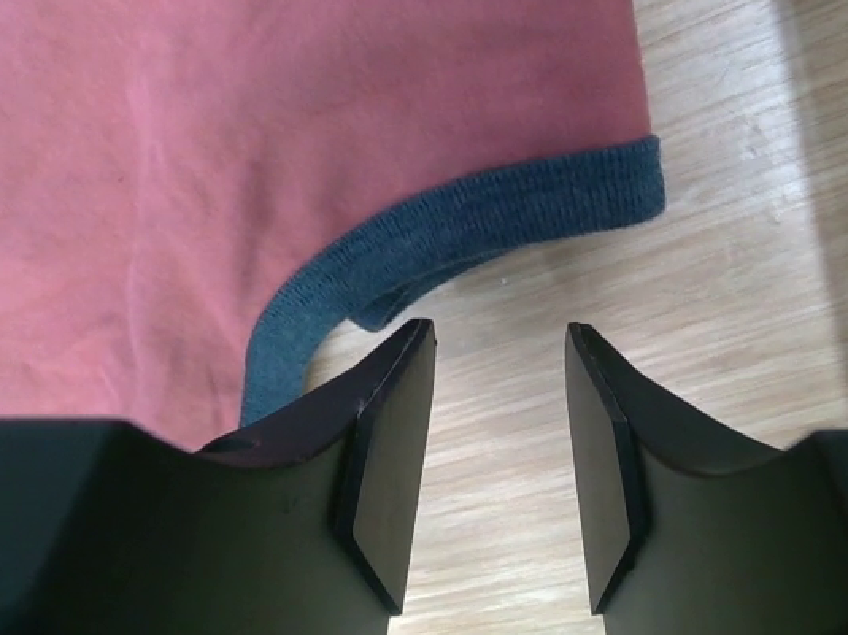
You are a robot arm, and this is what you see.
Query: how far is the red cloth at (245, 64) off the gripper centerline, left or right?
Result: 6 centimeters to the left.
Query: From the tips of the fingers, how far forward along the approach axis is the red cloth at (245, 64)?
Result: Roughly 4 centimeters.
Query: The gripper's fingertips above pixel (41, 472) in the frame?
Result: Yes.
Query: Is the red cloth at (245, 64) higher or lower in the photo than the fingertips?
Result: Higher.
